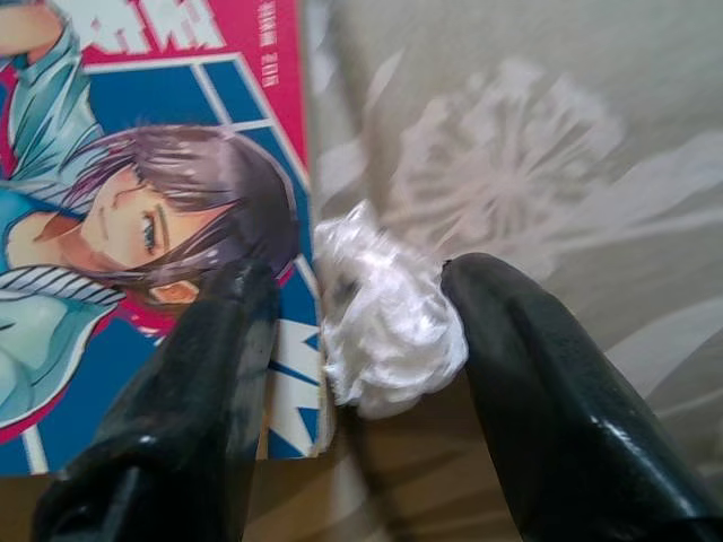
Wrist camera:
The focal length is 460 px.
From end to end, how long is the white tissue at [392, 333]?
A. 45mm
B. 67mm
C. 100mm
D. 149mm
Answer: A
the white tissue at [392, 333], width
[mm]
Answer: 29mm
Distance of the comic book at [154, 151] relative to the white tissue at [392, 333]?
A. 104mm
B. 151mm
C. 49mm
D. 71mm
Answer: D
